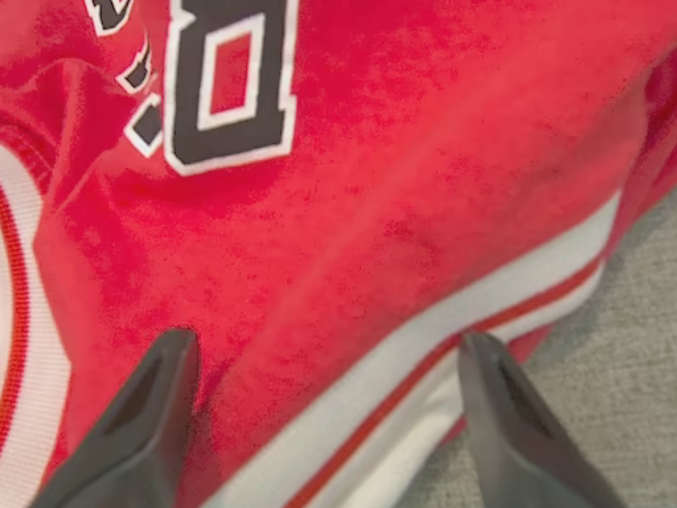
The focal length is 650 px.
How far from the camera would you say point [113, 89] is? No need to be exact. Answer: approx. 16 cm
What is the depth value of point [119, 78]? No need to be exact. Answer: approx. 17 cm
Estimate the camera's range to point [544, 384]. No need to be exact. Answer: approx. 12 cm
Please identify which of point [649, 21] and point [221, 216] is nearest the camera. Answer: point [649, 21]
